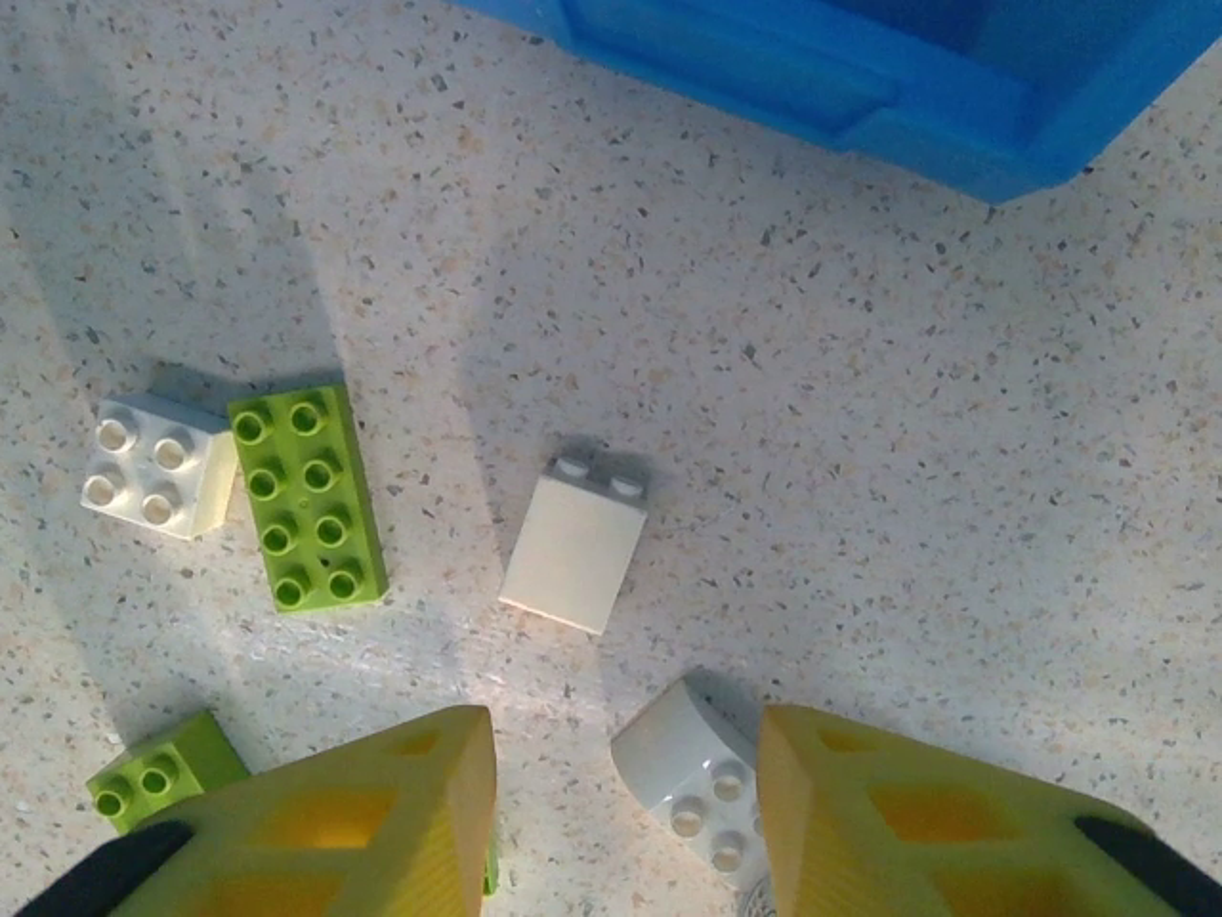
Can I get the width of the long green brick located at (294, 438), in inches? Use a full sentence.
The long green brick located at (294, 438) has a width of 1.3 inches.
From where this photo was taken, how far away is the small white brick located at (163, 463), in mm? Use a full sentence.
In camera coordinates, the small white brick located at (163, 463) has a depth of 198 millimetres.
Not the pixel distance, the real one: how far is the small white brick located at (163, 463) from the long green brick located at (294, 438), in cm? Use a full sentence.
Going straight from the small white brick located at (163, 463) to the long green brick located at (294, 438) covers 3.4 centimetres.
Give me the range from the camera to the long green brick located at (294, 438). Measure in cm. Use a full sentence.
The depth of the long green brick located at (294, 438) is 20.8 centimetres.
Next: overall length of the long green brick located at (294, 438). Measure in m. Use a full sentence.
A ruler laid along the long green brick located at (294, 438) would read about 0.062 metres.
